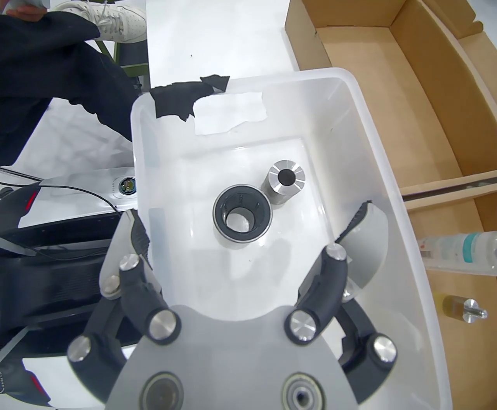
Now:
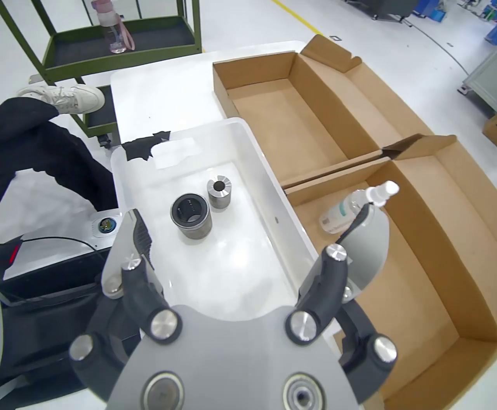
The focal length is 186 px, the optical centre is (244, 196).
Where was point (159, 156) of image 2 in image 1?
[203, 117]
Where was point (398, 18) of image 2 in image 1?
out of view
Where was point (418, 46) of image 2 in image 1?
out of view
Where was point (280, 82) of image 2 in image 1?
[378, 31]
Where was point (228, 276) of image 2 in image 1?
[274, 299]
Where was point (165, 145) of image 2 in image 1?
[216, 100]
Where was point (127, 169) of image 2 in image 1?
[155, 129]
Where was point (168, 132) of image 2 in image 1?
[226, 79]
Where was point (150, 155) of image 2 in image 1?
[190, 113]
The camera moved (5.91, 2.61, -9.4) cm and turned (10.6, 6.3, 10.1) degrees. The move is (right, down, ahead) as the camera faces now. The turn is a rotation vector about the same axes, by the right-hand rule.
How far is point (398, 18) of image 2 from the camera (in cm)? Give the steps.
Match in image 1: out of view, so can't triangulate
Depth ≈ 247.5 cm
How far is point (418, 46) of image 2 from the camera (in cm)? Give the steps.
Match in image 1: out of view, so can't triangulate
Depth ≈ 208.9 cm
